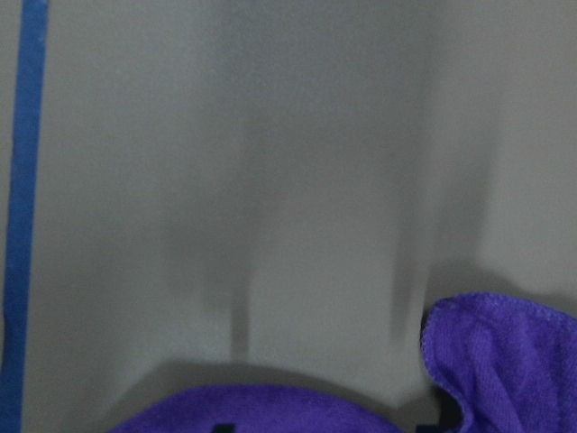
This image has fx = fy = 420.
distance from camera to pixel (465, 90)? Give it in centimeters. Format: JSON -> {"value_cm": 18.2}
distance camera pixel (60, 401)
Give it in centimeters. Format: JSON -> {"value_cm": 18.2}
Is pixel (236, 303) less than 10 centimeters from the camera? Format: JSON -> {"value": false}
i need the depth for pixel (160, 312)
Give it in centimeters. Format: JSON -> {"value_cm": 18.1}
